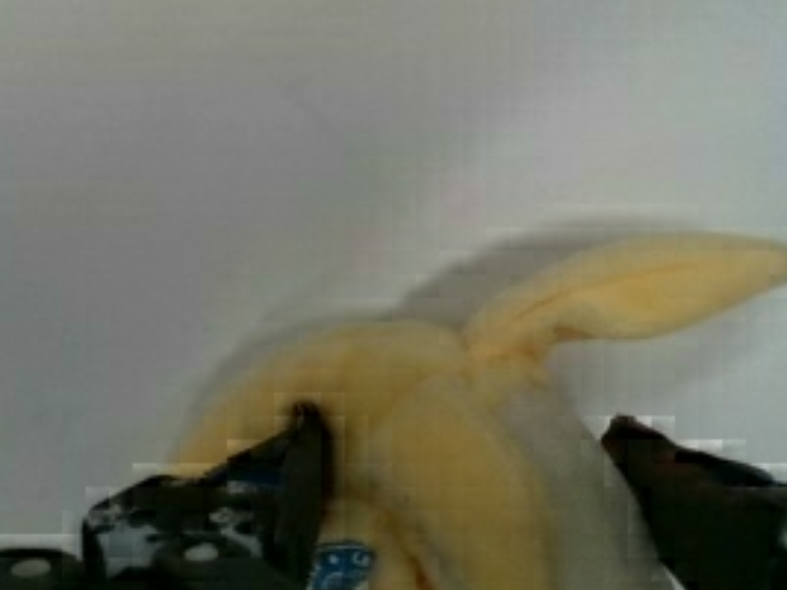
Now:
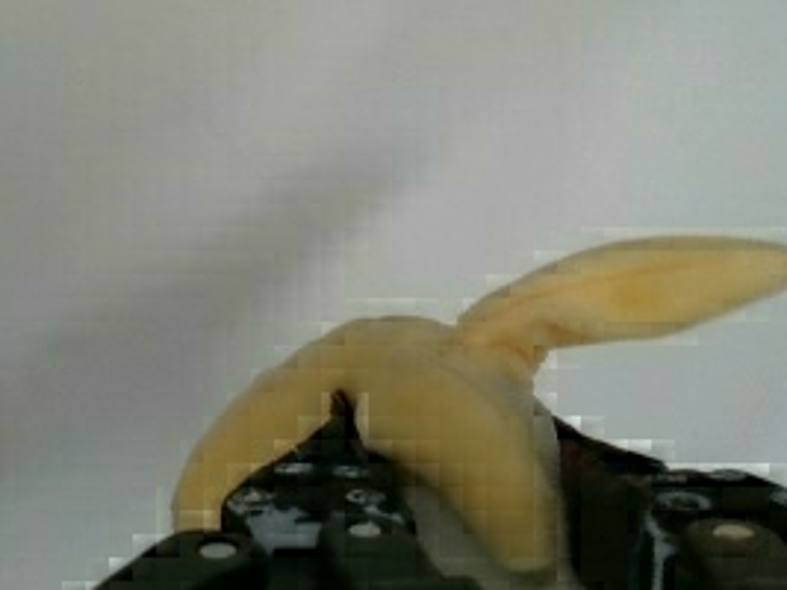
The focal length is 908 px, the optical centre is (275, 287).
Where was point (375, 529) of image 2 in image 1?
on the gripper
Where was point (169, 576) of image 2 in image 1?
on the gripper
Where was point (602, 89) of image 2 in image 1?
out of view
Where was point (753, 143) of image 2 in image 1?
out of view
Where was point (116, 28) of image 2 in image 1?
out of view
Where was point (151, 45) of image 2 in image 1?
out of view
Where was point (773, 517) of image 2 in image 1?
on the gripper
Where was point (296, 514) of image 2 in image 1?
on the gripper
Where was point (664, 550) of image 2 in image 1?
on the gripper
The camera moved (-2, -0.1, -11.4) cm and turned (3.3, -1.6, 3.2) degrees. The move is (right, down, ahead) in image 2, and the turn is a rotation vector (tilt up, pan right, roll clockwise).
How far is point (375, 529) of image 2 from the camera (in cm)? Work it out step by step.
Same point in image 1: it moves with the camera, so can't triangulate
Estimated depth: about 11.3 cm
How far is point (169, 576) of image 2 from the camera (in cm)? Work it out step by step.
Same point in image 1: it moves with the camera, so can't triangulate
Estimated depth: about 10.1 cm
